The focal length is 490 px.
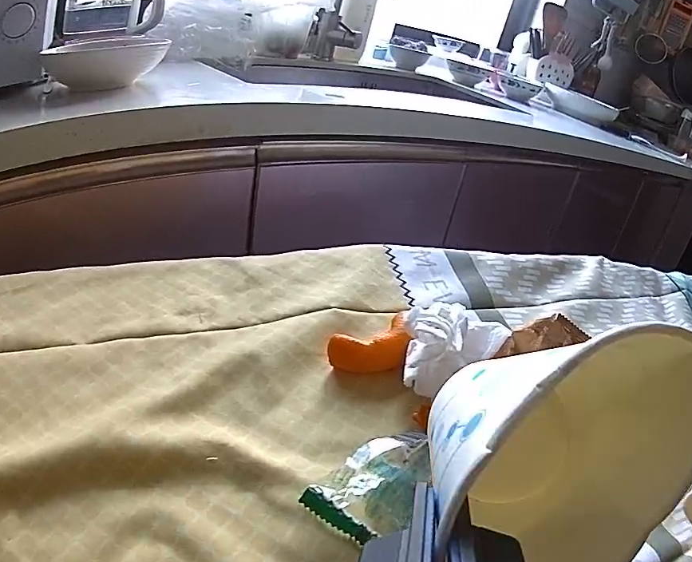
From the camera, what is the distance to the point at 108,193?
46.9 centimetres

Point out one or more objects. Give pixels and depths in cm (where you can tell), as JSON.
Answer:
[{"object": "clear green-edged wrapper", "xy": [368, 484]}, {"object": "crumpled white tissue", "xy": [439, 341], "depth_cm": 25.3}, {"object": "bowl", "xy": [104, 57], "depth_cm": 51.1}]

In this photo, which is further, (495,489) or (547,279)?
(547,279)

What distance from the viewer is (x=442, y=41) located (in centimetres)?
124.0

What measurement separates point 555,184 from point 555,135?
0.378 ft

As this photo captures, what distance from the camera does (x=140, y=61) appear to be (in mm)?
546

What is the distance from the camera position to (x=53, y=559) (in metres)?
0.154

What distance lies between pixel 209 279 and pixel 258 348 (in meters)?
0.094

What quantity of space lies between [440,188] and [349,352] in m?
0.504

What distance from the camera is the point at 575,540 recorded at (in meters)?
0.132

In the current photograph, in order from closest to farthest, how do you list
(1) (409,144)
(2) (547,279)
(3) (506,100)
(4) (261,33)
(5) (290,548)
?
1. (5) (290,548)
2. (2) (547,279)
3. (1) (409,144)
4. (4) (261,33)
5. (3) (506,100)

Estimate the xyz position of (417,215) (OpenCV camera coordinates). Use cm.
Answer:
(10.5, -10.0, 72.9)

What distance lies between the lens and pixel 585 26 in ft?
4.411

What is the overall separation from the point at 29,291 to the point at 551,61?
1.518 meters

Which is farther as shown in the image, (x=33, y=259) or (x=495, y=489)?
(x=33, y=259)

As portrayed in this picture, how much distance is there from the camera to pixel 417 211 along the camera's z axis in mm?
726

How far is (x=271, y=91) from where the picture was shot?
0.588m

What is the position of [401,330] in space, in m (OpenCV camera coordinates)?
(0.033, 0.030, 0.290)
